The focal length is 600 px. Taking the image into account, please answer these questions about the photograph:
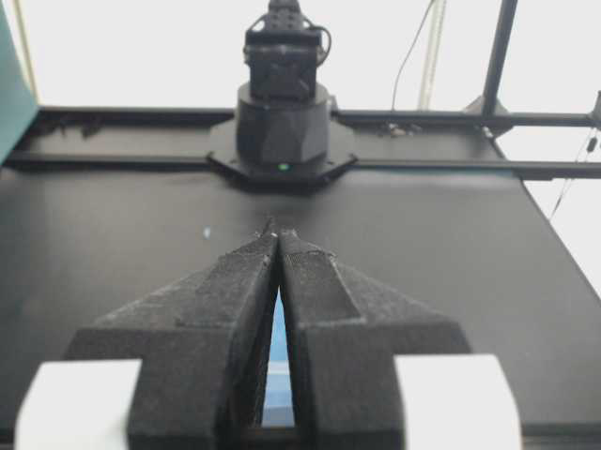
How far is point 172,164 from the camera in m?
0.730

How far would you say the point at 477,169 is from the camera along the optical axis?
0.733 meters

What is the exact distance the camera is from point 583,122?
0.869 metres

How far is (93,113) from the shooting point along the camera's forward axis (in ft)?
2.818

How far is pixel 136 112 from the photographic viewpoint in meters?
0.858
